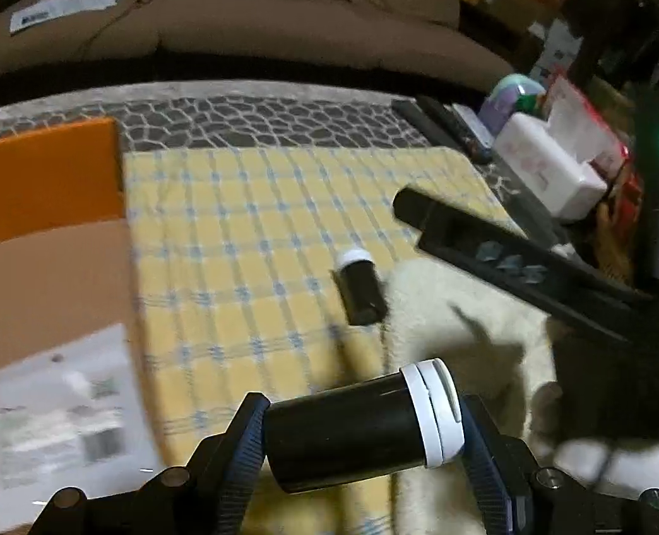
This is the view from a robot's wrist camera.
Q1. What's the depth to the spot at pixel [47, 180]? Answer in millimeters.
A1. 236 millimetres.

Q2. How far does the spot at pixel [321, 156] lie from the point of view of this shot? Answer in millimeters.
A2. 432 millimetres.

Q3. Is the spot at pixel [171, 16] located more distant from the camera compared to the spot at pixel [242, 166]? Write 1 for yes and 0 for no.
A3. 1

